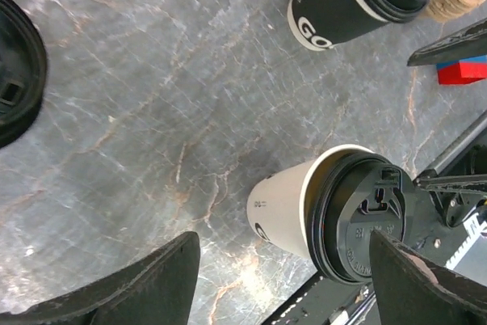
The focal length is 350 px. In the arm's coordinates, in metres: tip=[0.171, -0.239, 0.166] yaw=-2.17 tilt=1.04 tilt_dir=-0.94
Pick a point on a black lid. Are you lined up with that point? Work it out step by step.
Black lid: at (358, 206)
Spot straight below the gripper: (187, 230)
Gap right in the image ≈ 0.071 m
Gap up in the image ≈ 0.015 m
Image right, in the arm's axes = (cos(yaw), sin(yaw)) = (cos(-2.17), sin(-2.17)) = (-0.564, -0.826)
Image up, in the arm's axes = (-sin(yaw), cos(yaw)) = (0.826, -0.564)
Move = gap right * image right + gap up * image up = 0.071 * (-0.564, -0.826) + 0.015 * (0.826, -0.564) = (-0.028, -0.067) m
Goal = tip + move = (0.171, -0.239) + (-0.028, -0.067) = (0.143, -0.306) m
Distance to move = sqrt((-0.028)^2 + (-0.067)^2) = 0.073 m
Lined up (within 0.02 m)? 0.073 >= 0.02, so no
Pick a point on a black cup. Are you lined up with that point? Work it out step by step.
Black cup: at (328, 22)
Spot straight below the gripper: (187, 230)
Gap right in the image ≈ 0.102 m
Gap up in the image ≈ 0.176 m
Image right, in the arm's axes = (cos(yaw), sin(yaw)) = (cos(-2.17), sin(-2.17)) = (-0.564, -0.826)
Image up, in the arm's axes = (-sin(yaw), cos(yaw)) = (0.826, -0.564)
Move = gap right * image right + gap up * image up = 0.102 * (-0.564, -0.826) + 0.176 * (0.826, -0.564) = (0.088, -0.184) m
Goal = tip + move = (0.171, -0.239) + (0.088, -0.184) = (0.259, -0.423) m
Distance to move = sqrt(0.088^2 + (-0.184)^2) = 0.204 m
Lined up (within 0.02 m)? 0.204 >= 0.02, so no
